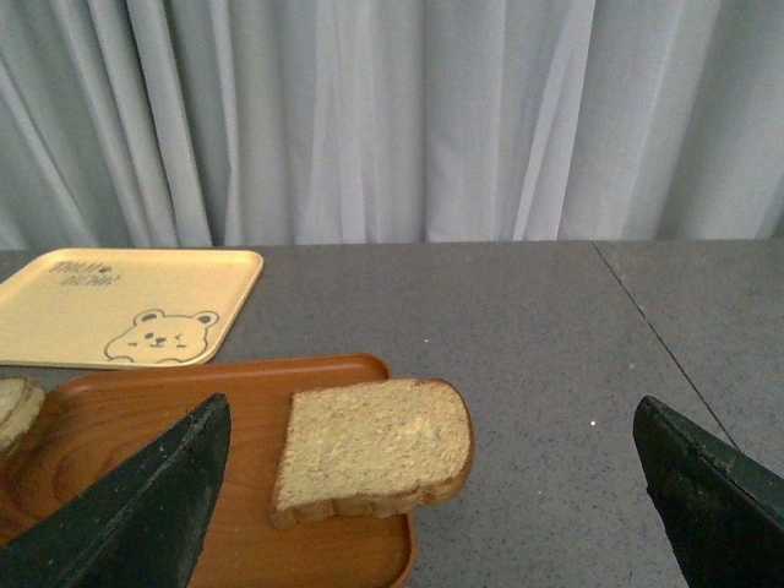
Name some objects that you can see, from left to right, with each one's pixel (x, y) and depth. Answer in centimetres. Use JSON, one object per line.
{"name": "bread slice", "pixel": [21, 398], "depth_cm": 35.2}
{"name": "brown tray", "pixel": [90, 424], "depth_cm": 41.5}
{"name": "white curtain", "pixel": [131, 123], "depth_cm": 58.6}
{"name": "bread slice", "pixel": [387, 447], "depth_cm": 35.7}

